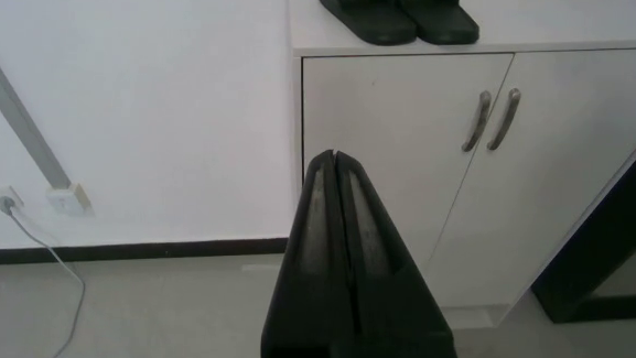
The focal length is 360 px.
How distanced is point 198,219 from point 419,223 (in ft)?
2.123

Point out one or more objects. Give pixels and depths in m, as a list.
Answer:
- closed cabinet door (396,151): 0.548 m

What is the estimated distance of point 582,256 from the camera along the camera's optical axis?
947 mm

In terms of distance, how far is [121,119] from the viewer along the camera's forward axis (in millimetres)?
795

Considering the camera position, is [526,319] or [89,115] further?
[526,319]

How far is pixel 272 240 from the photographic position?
3.697 feet

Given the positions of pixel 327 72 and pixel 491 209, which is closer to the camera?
pixel 327 72

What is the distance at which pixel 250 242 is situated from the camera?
44.29 inches

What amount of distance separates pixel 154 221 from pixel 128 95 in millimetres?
411

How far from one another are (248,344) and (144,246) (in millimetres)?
435

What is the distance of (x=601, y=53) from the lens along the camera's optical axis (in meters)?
0.479

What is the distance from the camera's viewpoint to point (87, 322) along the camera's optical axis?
979 millimetres

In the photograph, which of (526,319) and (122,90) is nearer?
(122,90)

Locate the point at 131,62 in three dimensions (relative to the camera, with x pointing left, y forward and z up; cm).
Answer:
(38.2, 71.6, 23.8)

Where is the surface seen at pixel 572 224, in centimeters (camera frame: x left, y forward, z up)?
(-49.9, 72.3, -8.9)

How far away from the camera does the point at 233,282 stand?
42.89 inches

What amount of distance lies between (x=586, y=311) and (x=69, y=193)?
1.446 meters

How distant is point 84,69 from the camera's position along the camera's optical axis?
0.715m
